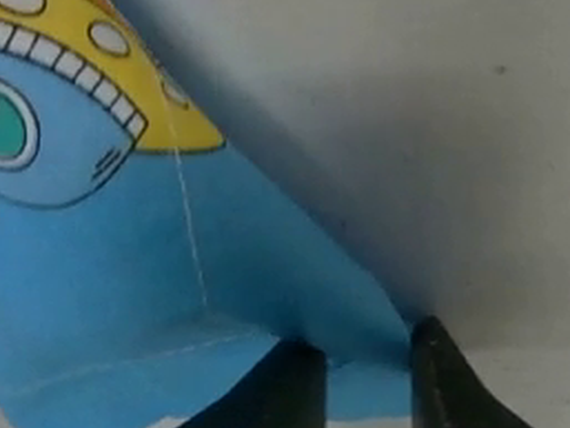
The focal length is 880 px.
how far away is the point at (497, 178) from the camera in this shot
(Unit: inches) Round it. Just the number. 5
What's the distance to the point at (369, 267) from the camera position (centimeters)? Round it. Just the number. 14
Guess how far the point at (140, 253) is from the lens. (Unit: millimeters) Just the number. 144
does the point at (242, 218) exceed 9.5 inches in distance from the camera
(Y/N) N
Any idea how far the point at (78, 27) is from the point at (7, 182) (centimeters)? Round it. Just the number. 3
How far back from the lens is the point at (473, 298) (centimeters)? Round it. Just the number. 14
